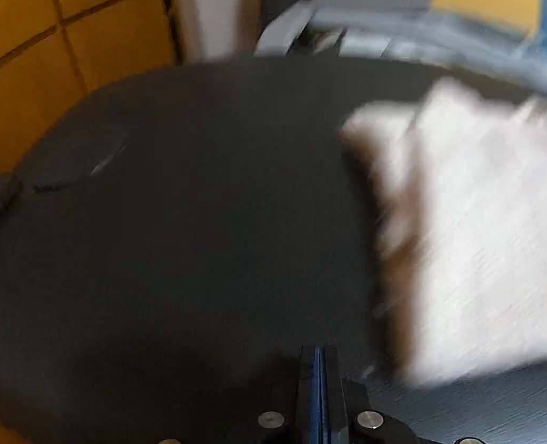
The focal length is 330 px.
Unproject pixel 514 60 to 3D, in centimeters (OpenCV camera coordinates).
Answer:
(60.9, -46.4, 61.3)

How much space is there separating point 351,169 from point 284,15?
2.461 ft

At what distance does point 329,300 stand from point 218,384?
66 millimetres

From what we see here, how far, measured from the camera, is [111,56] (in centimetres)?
77.5

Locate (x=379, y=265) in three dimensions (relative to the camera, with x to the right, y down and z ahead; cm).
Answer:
(5.6, 2.3, 16.5)

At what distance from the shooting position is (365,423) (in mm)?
69

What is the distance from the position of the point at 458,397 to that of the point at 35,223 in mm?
349

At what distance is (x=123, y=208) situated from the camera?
0.236m

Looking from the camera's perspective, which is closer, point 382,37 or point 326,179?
point 326,179

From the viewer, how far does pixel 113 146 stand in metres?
0.321

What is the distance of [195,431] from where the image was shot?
0.116 m

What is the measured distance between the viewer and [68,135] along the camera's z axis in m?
0.386

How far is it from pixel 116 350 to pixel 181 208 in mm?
106

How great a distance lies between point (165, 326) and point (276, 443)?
0.345ft

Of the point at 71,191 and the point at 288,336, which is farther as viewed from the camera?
the point at 71,191

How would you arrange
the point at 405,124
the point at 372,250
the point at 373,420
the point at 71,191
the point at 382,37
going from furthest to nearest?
the point at 382,37 → the point at 71,191 → the point at 405,124 → the point at 372,250 → the point at 373,420

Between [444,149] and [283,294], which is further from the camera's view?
[444,149]

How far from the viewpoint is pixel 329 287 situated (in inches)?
6.19

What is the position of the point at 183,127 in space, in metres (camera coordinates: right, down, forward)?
(-0.092, -0.096, 0.313)

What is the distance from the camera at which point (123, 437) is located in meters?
0.115

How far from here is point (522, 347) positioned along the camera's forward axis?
10.1cm

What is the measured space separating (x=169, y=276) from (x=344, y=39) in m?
0.777

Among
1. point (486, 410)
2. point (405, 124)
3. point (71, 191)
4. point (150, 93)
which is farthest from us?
point (150, 93)
